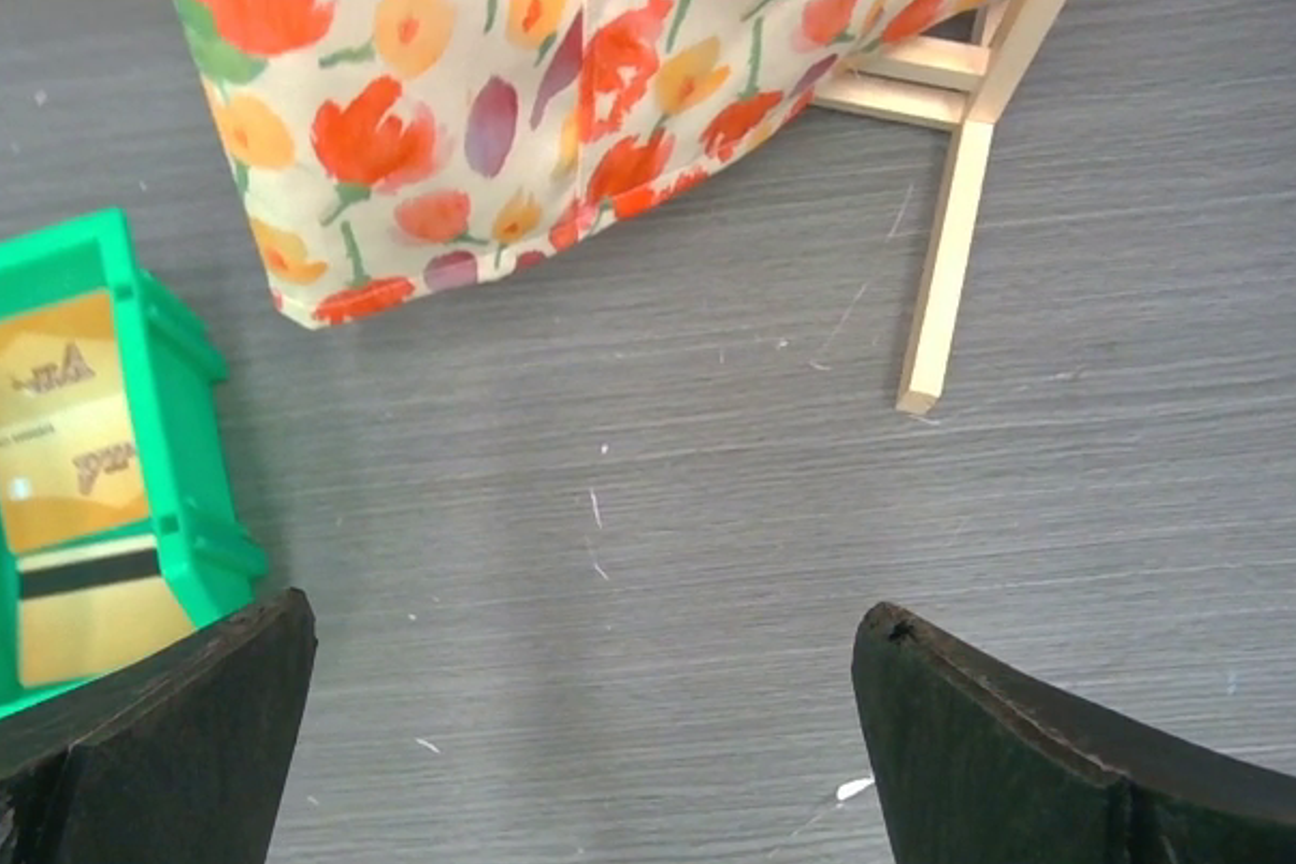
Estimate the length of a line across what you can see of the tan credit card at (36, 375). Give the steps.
True size ≈ 4.2 cm
Edges: (19, 316), (48, 412)
Size in the image = sqrt((48 - 19)^2 + (412 - 316)^2) = 100 px
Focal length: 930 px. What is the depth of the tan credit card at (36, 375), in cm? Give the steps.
Depth = focal length * true size / size in the image = 930 * 4.2 / 100 = 39.1 cm
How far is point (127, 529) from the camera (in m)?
0.383
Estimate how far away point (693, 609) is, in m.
0.367
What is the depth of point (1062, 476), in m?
0.371
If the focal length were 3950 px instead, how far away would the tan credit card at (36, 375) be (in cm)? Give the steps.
Depth = focal length * true size / size in the image = 3950 * 4.2 / 100 = 165.9 cm
